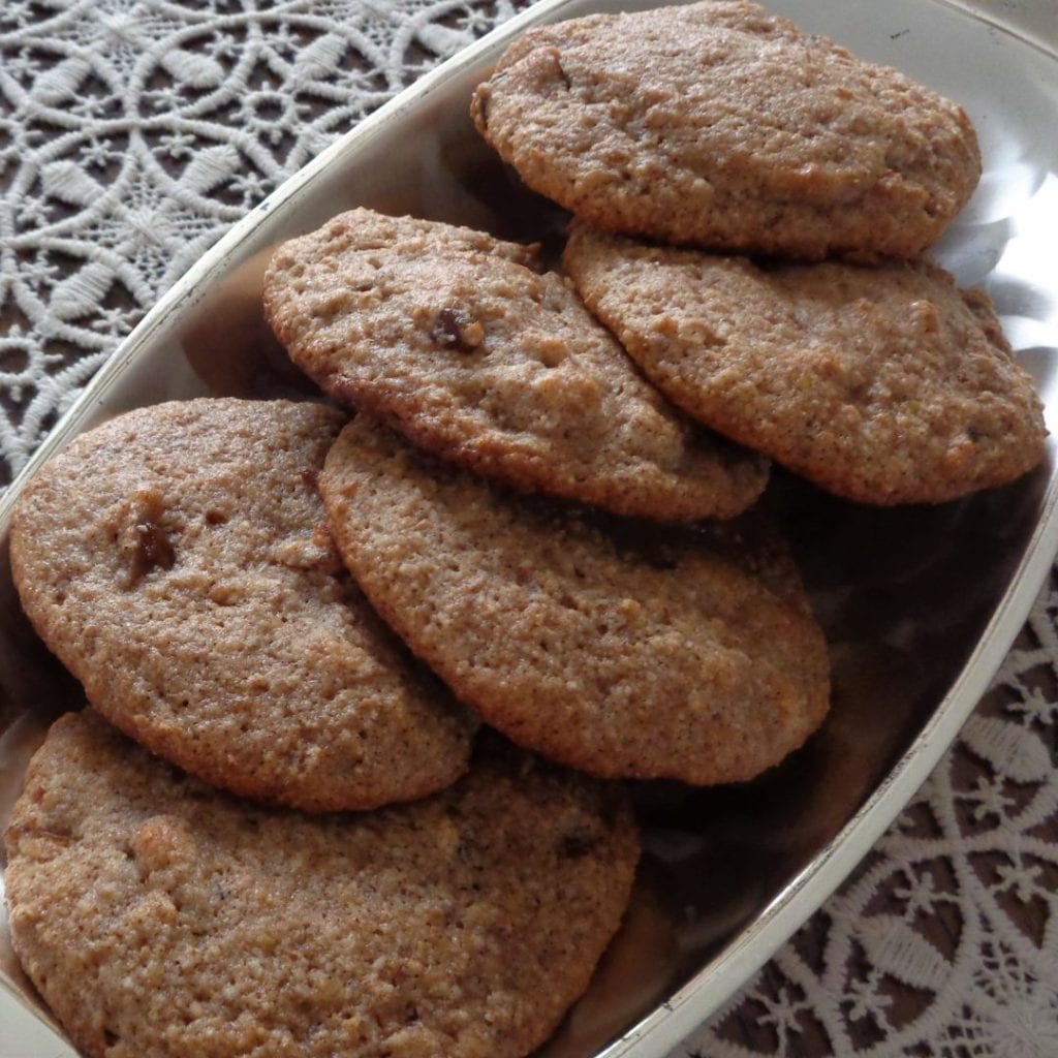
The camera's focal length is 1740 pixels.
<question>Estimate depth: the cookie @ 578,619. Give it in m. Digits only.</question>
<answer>0.230</answer>
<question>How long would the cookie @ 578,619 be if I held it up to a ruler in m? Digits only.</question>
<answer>0.072</answer>
